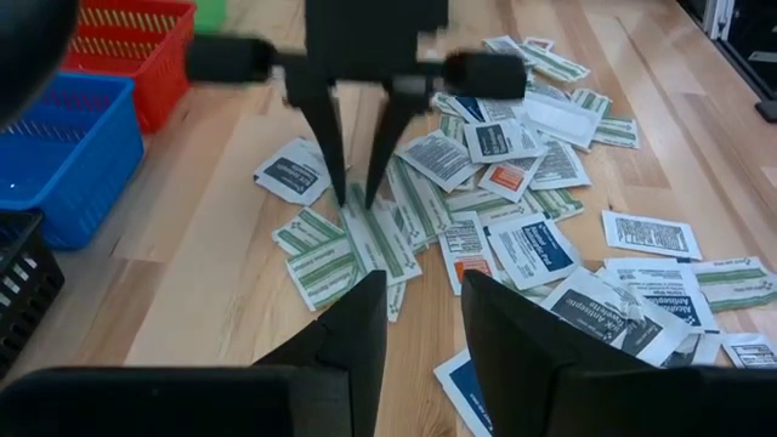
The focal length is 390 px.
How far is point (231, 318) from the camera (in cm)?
22.2
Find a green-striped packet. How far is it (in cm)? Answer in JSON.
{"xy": [308, 231], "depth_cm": 26.1}
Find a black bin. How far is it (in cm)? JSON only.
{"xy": [30, 273], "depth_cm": 19.7}
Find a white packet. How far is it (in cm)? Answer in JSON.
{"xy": [465, 249], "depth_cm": 25.8}
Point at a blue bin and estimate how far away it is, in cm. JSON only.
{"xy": [68, 163], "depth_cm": 21.0}
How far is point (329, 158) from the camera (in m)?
0.241
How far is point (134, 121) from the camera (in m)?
0.267
